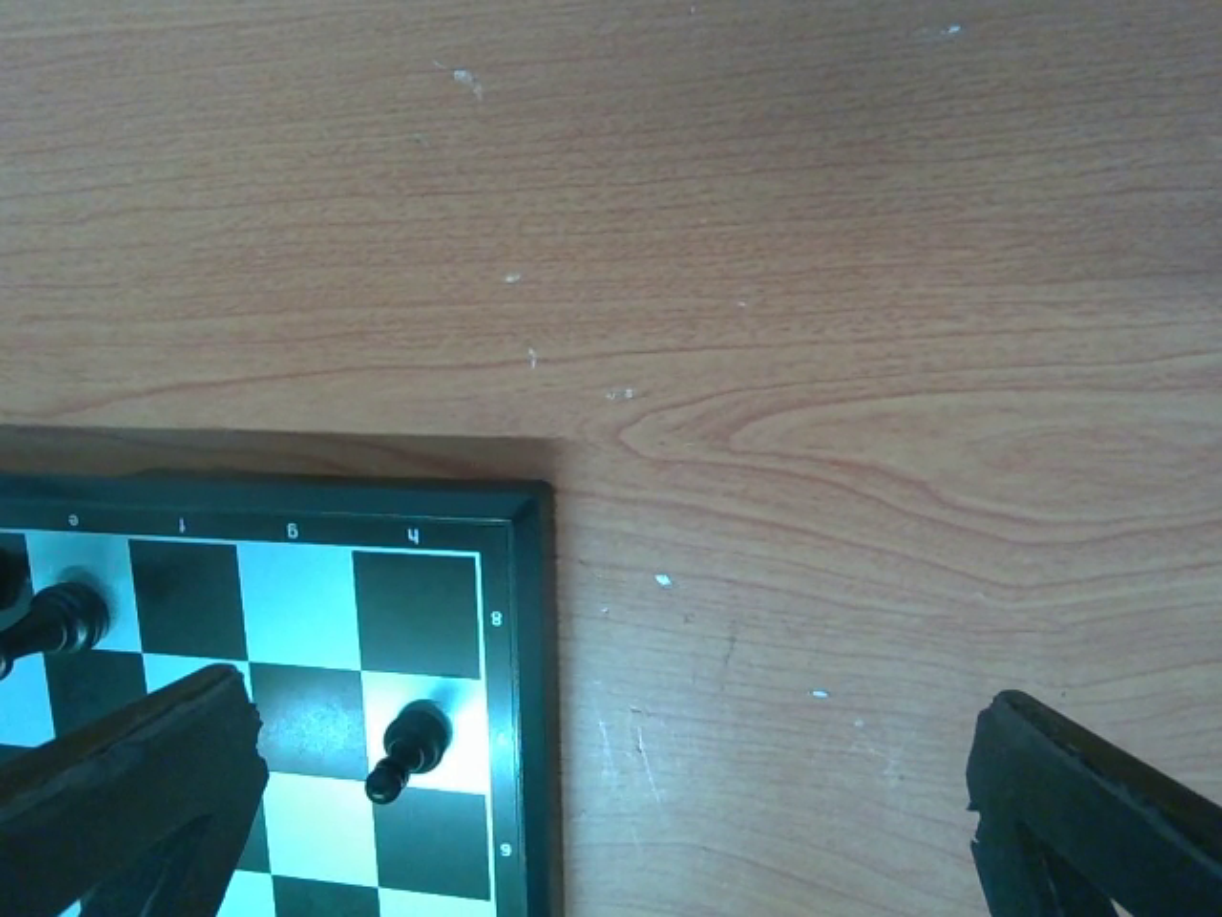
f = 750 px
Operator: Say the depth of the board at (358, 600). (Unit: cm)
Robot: Roughly 18.4cm from the viewpoint.
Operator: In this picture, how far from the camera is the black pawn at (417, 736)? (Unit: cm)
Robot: Depth: 18.3cm.
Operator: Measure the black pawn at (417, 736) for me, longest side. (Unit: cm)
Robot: Best guess, 2.5cm.
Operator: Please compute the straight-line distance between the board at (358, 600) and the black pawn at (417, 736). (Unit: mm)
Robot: I get 36mm.
